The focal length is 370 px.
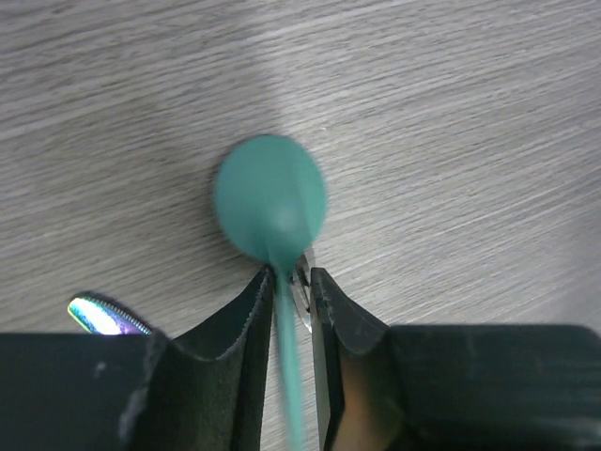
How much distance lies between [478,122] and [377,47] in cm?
5.8

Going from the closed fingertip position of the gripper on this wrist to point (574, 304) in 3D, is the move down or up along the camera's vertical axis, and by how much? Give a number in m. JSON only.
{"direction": "down", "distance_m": 0.030}

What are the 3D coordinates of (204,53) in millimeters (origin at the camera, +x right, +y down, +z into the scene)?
(-31, -55, 116)

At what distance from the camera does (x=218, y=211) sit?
13.2 cm

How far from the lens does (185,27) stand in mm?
112

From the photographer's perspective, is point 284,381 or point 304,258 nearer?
point 304,258

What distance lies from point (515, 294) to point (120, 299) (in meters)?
0.200

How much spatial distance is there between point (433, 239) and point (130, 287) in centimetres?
13.1

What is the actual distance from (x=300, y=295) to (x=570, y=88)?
0.153 m

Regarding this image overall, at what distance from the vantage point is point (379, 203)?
0.156 m

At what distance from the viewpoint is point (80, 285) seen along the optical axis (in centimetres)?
13.0

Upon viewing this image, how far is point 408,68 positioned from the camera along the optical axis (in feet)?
0.455

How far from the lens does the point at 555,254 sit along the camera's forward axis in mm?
203

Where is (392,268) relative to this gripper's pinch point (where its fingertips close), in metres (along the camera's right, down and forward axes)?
(0.046, 0.001, 0.022)

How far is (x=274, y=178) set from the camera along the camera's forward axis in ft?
0.419

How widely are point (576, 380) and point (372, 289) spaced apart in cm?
14.1

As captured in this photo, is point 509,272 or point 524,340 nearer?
point 524,340

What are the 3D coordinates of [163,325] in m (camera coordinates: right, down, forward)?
(-0.055, 0.039, 0.146)

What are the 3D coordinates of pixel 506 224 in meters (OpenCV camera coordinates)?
(0.103, -0.002, 0.183)

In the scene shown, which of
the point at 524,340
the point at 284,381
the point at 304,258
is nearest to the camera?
the point at 524,340

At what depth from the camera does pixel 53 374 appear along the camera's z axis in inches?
1.22

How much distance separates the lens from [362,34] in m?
0.129

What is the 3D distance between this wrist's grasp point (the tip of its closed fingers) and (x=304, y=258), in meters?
0.008

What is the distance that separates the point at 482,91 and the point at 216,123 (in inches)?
4.31

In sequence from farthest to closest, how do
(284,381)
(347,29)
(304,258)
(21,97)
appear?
(284,381) > (304,258) > (347,29) > (21,97)

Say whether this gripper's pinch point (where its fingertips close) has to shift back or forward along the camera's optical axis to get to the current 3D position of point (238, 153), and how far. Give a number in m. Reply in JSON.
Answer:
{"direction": "back", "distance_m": 0.022}

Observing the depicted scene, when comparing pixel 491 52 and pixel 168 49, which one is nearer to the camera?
pixel 168 49
